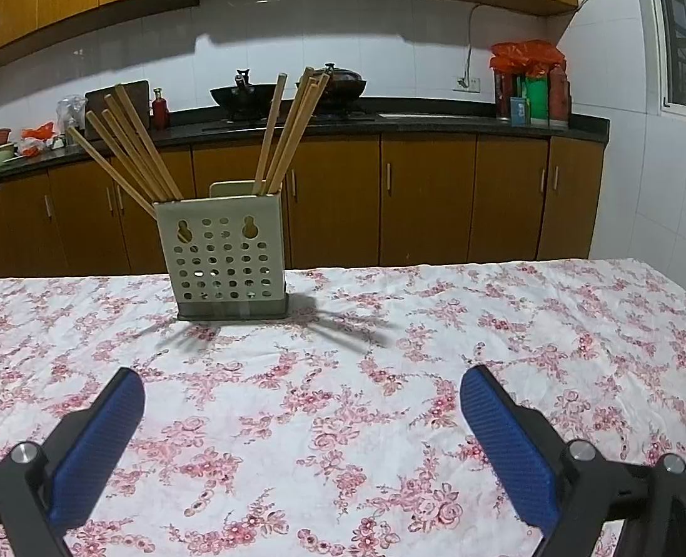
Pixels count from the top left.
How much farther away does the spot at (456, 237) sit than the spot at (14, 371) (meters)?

1.349

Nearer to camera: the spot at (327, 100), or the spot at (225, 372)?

spot at (225, 372)

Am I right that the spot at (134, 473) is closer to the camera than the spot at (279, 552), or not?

No.

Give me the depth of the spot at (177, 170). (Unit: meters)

1.413

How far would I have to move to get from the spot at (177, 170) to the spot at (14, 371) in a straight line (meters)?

1.281

